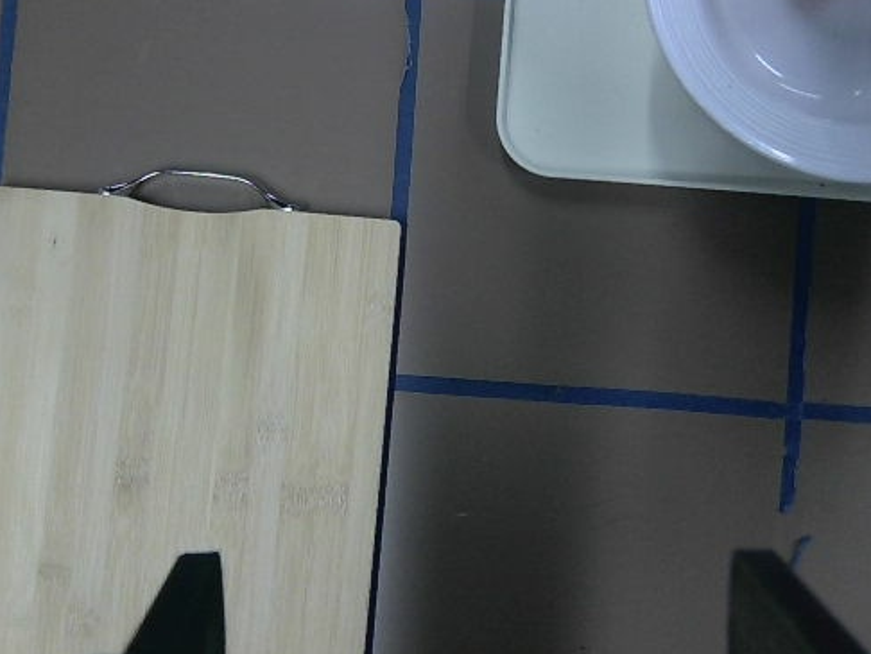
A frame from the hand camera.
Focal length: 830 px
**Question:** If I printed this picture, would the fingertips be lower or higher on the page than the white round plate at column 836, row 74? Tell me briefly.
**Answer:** In the picture, the fingertips appear lower than the white round plate at column 836, row 74.

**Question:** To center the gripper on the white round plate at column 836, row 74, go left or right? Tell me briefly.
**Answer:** From what I can see, right.

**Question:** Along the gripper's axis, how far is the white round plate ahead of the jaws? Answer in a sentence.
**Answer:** The white round plate is 0.296 meters ahead.

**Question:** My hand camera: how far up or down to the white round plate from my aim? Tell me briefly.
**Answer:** Estimate: 0.134 meters up.

